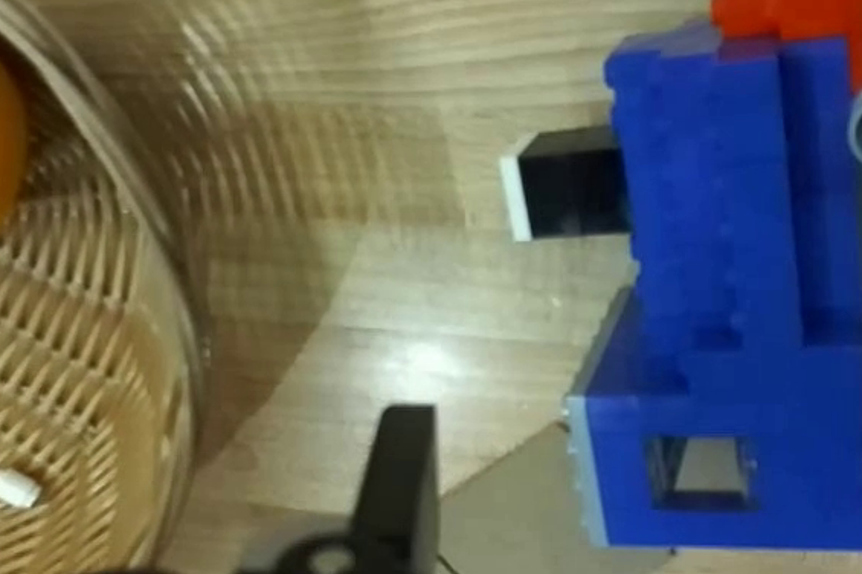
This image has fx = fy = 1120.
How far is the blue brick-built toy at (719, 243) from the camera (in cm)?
19.4
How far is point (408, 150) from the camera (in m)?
0.238
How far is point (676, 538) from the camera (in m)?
0.203
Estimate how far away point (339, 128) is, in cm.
23.9
